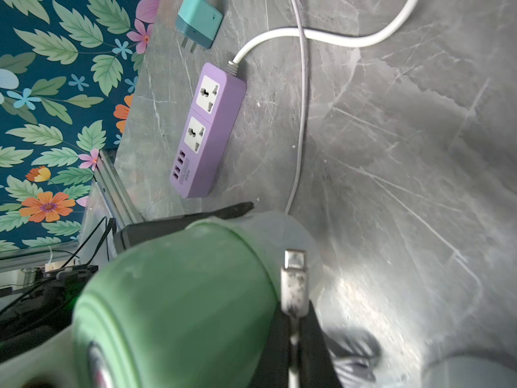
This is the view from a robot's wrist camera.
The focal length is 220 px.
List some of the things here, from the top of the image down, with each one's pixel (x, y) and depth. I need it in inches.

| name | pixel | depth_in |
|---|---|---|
| teal power adapter | [199, 22] | 10.6 |
| purple power strip | [216, 102] | 9.8 |

